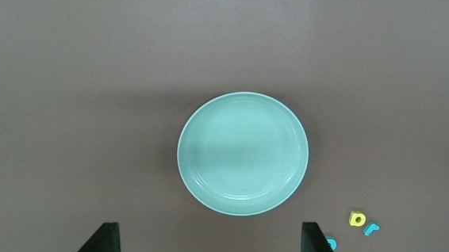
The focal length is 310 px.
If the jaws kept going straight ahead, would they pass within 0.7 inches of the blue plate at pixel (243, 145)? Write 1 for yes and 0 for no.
0

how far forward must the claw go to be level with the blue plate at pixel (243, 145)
Roughly 12.5 inches ahead of the tips.

